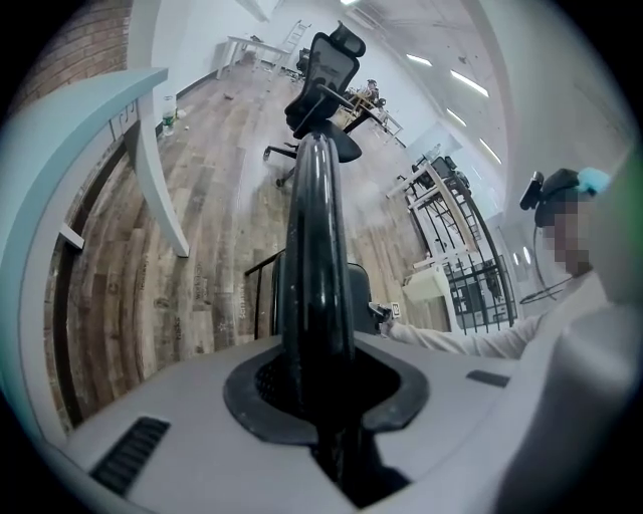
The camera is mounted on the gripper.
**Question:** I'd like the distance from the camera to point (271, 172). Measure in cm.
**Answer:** 111.1 centimetres.

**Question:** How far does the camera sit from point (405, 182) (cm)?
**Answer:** 188.2 centimetres.

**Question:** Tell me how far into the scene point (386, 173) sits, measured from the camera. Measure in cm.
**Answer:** 261.8 centimetres.

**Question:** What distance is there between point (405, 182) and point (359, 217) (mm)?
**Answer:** 1106 millimetres.

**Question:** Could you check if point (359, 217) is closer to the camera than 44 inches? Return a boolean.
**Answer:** False

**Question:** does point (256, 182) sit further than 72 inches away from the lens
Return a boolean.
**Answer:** False

